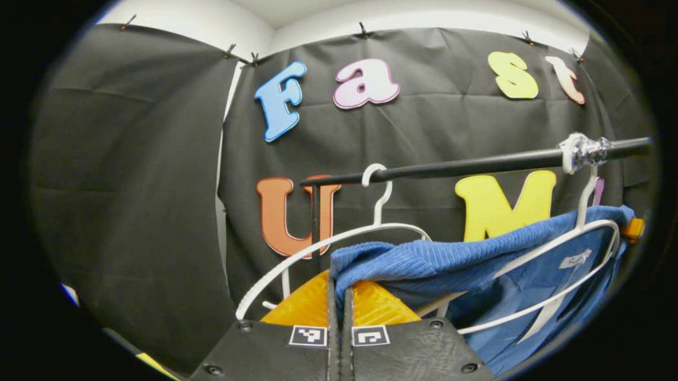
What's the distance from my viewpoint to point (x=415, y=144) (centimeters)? The depth is 52 cm.
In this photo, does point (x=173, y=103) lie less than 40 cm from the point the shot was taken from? No.
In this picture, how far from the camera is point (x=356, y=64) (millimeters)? Its depth is about 591 mm.
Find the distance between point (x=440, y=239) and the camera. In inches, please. That's 19 in.
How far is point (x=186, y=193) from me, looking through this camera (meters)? Estimated at 0.55 m.
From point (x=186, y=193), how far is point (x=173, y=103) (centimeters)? Best guess: 37 cm.
